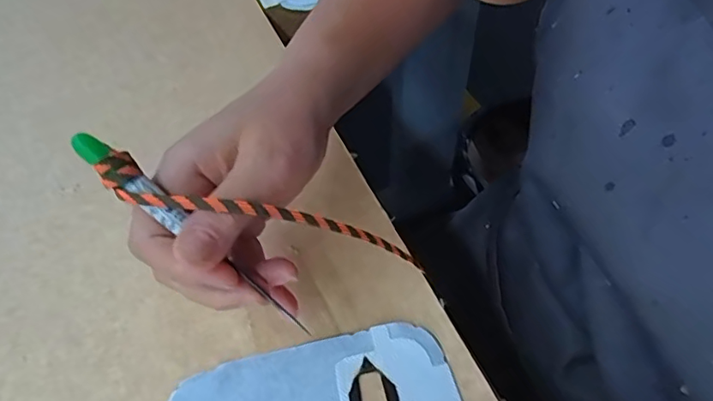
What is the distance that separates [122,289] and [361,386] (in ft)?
0.443

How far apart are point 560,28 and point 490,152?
2.619 ft

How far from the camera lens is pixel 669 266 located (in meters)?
0.191

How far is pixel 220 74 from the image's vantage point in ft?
1.224

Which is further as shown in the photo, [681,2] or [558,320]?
[558,320]

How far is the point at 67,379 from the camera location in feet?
0.848

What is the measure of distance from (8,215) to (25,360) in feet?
0.312

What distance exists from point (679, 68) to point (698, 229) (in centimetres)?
5.5

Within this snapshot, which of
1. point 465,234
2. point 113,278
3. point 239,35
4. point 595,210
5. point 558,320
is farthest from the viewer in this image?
point 465,234

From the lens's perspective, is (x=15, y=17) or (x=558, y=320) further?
(x=15, y=17)

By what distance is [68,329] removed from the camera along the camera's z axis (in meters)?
0.274

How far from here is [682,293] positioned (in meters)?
0.187

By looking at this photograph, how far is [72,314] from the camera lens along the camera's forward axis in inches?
10.96

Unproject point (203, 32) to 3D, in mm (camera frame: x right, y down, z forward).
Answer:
(-113, -124, 400)

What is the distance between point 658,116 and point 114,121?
0.310 meters

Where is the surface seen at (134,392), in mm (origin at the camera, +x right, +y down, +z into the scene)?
(-103, 90, 253)

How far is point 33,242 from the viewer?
0.996 ft

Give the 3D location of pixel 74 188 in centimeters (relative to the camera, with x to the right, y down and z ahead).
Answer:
(-16.7, -0.7, 32.3)

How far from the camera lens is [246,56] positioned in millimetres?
383

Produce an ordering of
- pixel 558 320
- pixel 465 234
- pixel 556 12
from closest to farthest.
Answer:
pixel 556 12 < pixel 558 320 < pixel 465 234

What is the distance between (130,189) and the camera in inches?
8.20

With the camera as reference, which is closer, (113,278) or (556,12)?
(556,12)

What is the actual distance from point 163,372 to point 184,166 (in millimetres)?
103
